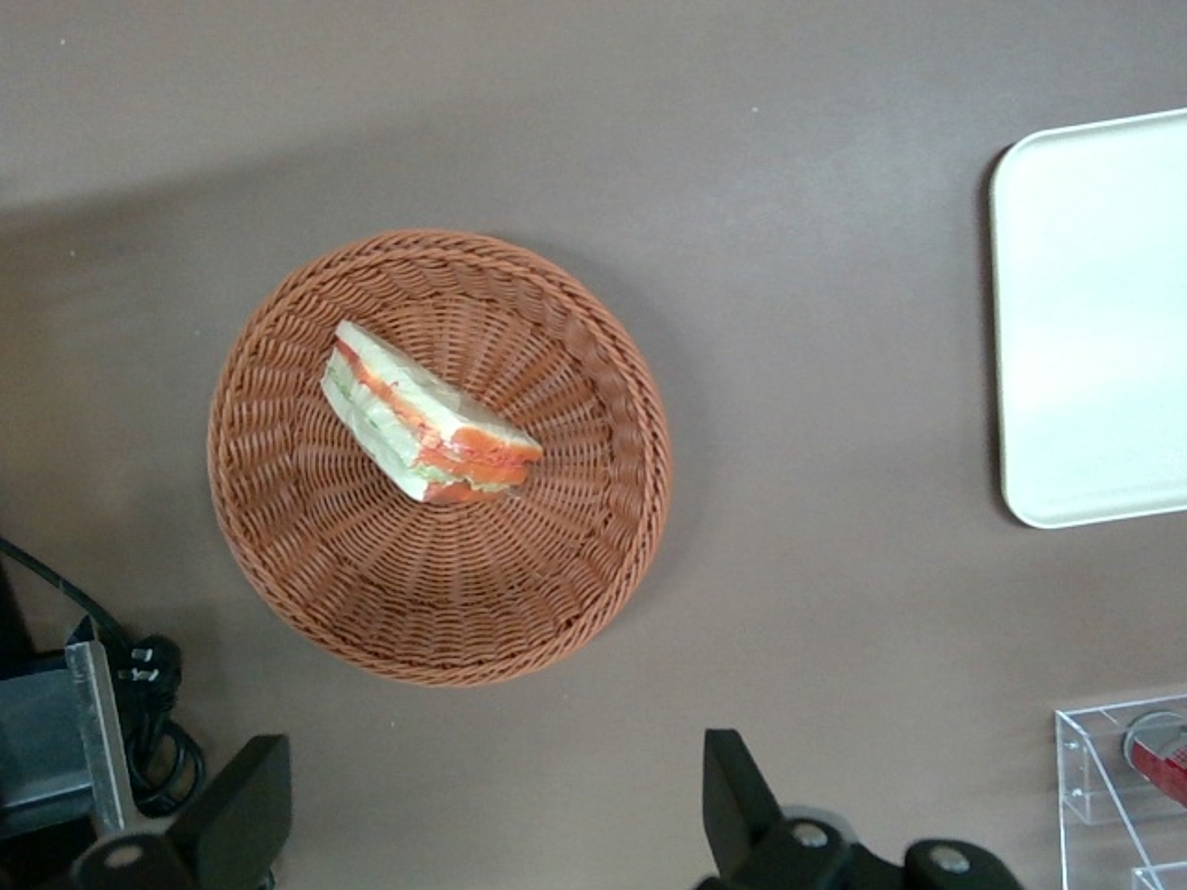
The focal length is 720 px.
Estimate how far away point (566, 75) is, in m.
0.457
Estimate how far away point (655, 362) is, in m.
0.489
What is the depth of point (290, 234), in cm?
47.5
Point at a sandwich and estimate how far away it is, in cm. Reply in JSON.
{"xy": [438, 444], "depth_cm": 37.3}
